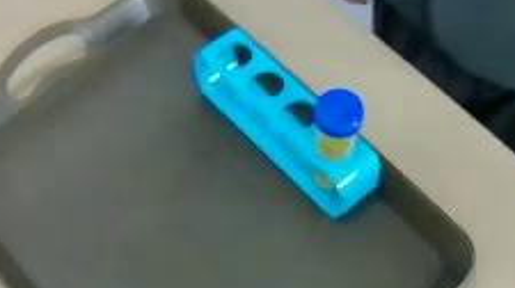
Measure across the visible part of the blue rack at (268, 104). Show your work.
Actual size ≈ 17.7 cm
Opposite edges: (208, 44), (367, 198)
Size in the image = √((367 - 208)² + (198 - 44)²) = 221 px
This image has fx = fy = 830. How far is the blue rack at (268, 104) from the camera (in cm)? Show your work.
Distance = focal length × actual size / size in the image = 830 × 17.7 / 221 = 66.5 cm
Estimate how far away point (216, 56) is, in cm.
65.2
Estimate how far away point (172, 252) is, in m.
0.639
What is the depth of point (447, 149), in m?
0.667
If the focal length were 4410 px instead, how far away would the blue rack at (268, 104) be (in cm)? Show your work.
Distance = focal length × actual size / size in the image = 4410 × 17.7 / 221 = 353.2 cm
